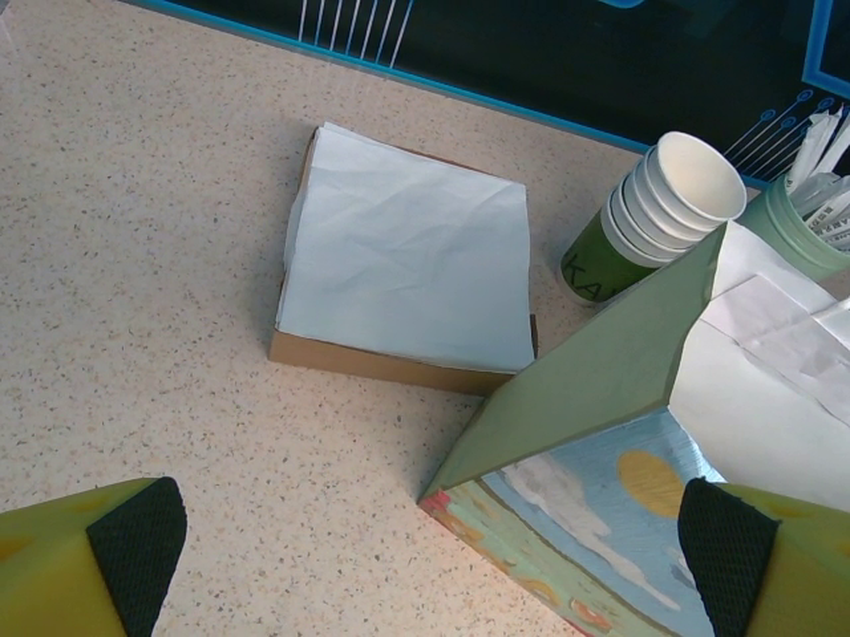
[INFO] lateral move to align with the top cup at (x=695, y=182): 22.5 centimeters to the right
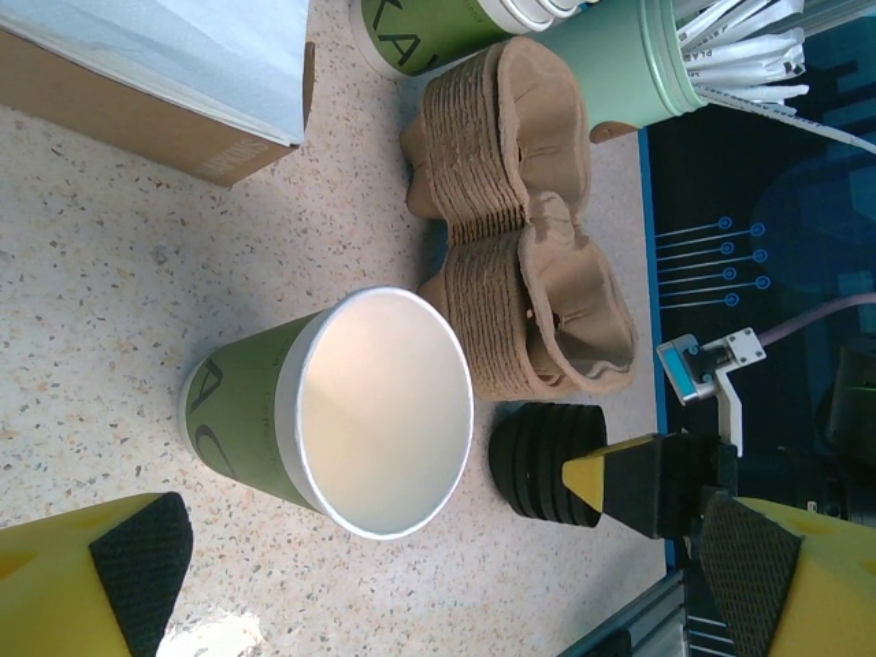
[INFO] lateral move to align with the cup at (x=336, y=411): 5.0 centimeters to the left
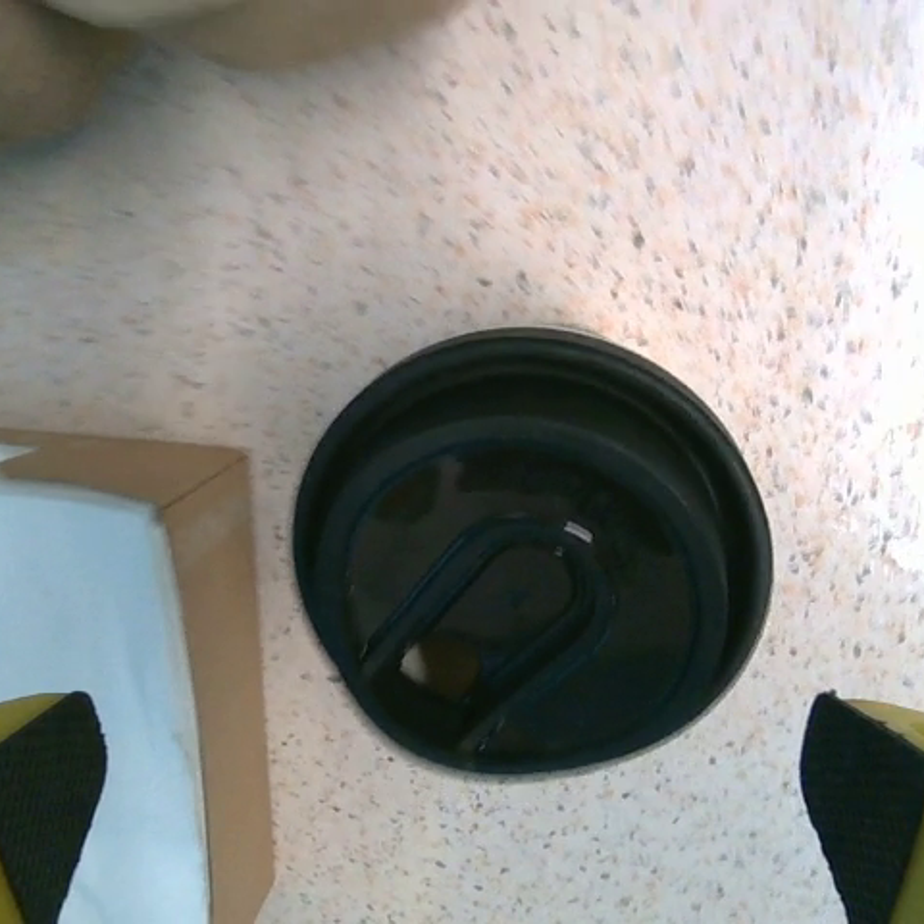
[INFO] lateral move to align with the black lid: 1.3 centimeters to the right
